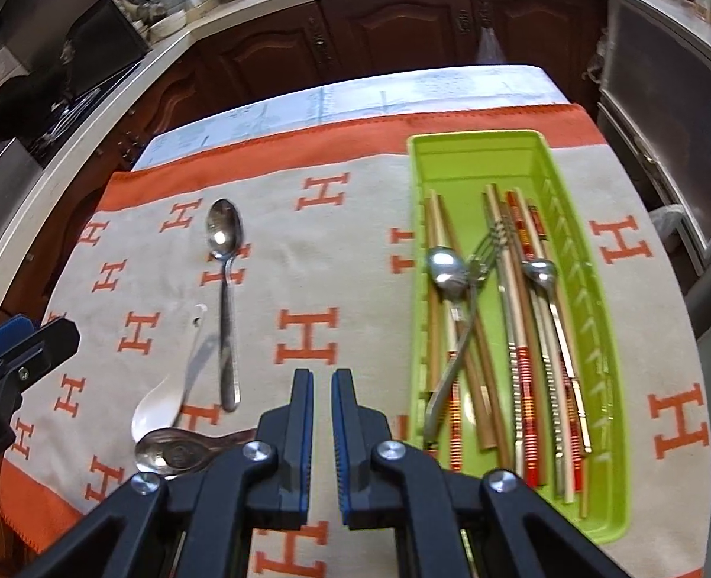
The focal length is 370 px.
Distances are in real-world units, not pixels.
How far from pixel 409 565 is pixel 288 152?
0.386 metres

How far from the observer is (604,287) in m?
0.213

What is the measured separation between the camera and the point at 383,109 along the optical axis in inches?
15.35

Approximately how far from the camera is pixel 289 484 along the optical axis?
7.2cm

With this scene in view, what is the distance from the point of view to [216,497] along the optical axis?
6.0 cm

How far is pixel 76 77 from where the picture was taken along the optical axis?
24.69 inches

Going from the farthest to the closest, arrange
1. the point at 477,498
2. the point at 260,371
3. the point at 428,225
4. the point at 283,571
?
the point at 428,225
the point at 260,371
the point at 283,571
the point at 477,498

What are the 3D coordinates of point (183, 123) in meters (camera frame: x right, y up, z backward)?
(-0.390, 0.385, -0.707)

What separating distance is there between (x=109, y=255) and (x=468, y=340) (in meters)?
0.397

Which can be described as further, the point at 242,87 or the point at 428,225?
the point at 242,87

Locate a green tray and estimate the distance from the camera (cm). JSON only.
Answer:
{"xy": [609, 369], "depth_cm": 15.4}

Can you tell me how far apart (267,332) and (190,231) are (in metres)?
0.163

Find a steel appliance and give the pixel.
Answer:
(686, 156)

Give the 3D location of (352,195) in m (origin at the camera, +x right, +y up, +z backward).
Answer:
(-0.002, 0.082, -0.311)

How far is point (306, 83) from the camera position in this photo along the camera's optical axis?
0.818 m

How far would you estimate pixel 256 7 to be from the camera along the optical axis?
2.078ft

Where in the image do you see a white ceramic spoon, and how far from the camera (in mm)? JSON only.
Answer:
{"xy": [162, 404], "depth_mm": 231}

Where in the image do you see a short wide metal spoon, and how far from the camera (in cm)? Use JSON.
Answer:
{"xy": [183, 449], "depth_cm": 20.8}

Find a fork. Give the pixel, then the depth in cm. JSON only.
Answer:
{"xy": [478, 279], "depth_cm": 23.3}

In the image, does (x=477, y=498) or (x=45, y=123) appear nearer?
(x=477, y=498)

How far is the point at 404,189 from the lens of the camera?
0.988 ft

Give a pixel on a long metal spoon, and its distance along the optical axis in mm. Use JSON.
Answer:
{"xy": [228, 292], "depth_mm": 284}

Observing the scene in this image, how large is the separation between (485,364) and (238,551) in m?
0.182
